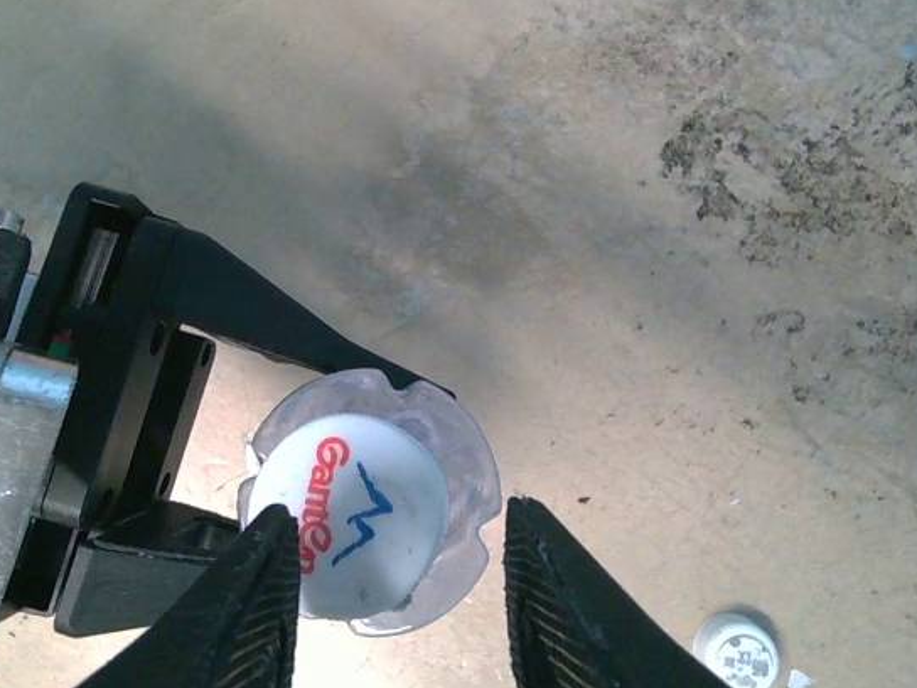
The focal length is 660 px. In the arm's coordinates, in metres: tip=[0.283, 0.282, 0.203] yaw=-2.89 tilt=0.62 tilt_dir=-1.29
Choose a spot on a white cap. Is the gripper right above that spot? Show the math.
White cap: pixel (735, 648)
Where the gripper would land: (405, 517)
Offset right in the image ≈ 0.129 m
Offset up in the image ≈ -0.080 m
Image right, in the arm's axes = (cos(yaw), sin(yaw)) = (cos(-2.89), sin(-2.89)) = (-0.969, -0.249)
Image up, in the arm's axes = (-sin(yaw), cos(yaw)) = (0.249, -0.969)
Move = offset right × image right + offset up × image up = 0.129 × (-0.969, -0.249) + (-0.080) × (0.249, -0.969) = (-0.145, 0.045) m
Target = tip + move = (0.283, 0.282) + (-0.145, 0.045) = (0.138, 0.327) m
Distance to move = √((-0.145)² + 0.045²) = 0.152 m
Lined up (within 0.02 m)? 0.152 ≥ 0.02, so no
